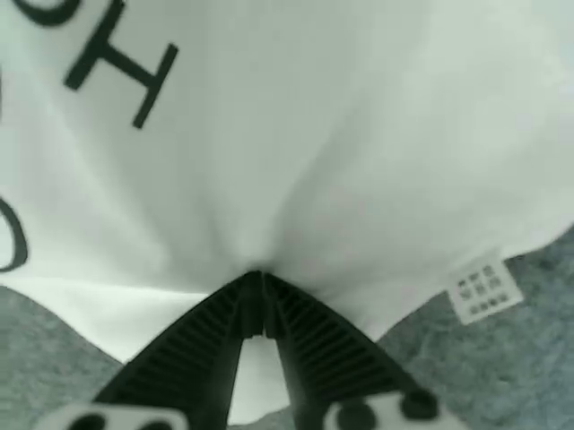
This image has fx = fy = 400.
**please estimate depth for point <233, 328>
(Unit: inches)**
Approximately 5 inches.

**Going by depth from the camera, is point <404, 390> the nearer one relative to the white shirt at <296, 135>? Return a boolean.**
True

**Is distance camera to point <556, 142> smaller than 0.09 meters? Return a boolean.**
False

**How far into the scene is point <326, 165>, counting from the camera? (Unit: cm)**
Approximately 14 centimeters.

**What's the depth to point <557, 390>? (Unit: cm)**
Approximately 17 centimeters.

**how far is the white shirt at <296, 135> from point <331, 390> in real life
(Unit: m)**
Approximately 0.08 meters.

